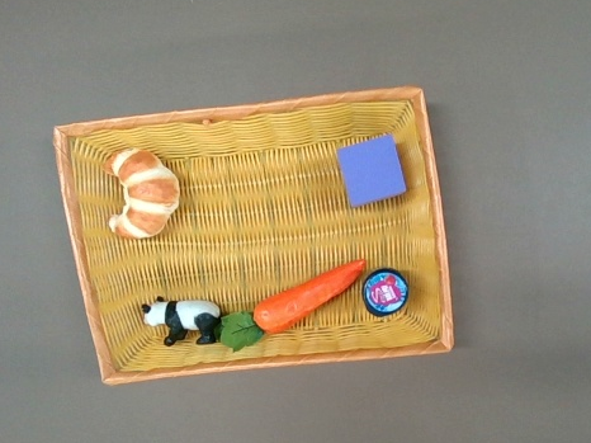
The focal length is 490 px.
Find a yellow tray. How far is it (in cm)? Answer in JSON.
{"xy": [251, 234], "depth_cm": 58.0}
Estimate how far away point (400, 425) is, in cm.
61.3
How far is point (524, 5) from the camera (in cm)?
55.6
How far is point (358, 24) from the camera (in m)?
0.559
